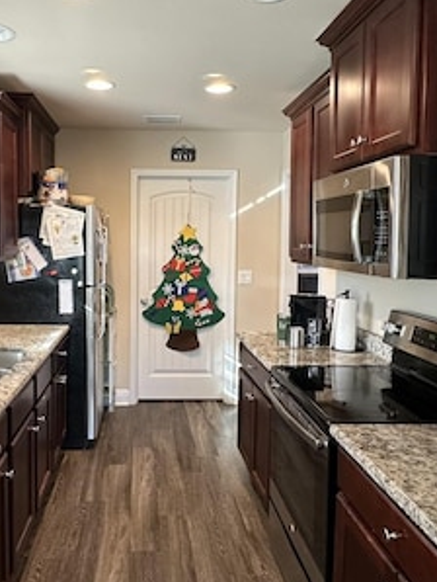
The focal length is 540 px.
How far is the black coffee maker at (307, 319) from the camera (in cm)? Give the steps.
Edge pixels: (309, 294), (309, 346)
Physical size: about 30.3 cm
Apparent size = 346 - 294 = 52 px
Depth = focal length * physical size / apparent size = 540 * 30.3 / 52 = 314.7 cm
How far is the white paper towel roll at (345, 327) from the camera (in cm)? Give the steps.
Edge pixels: (344, 294), (343, 352)
Physical size: about 31.8 cm
Apparent size = sqrt((344 - 343)^2 + (352 - 294)^2) = 58 px
Depth = focal length * physical size / apparent size = 540 * 31.8 / 58 = 296.1 cm
